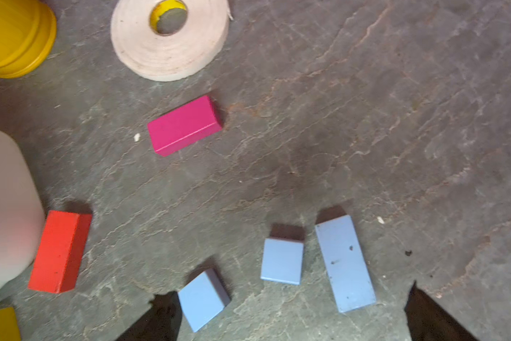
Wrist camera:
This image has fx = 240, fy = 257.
Q1. I need to line up with the tilted blue block near x=204, y=300. How far sideways?
A1. 6.6cm left.

Q2. how far do the fingers have to go forward to get to the long blue block near x=345, y=262
A2. Roughly 6.9cm ahead of the tips.

Q3. Compute the distance along the gripper's forward axis from the finger tips to the small blue block near x=281, y=261.
A3. About 7.3cm along the axis.

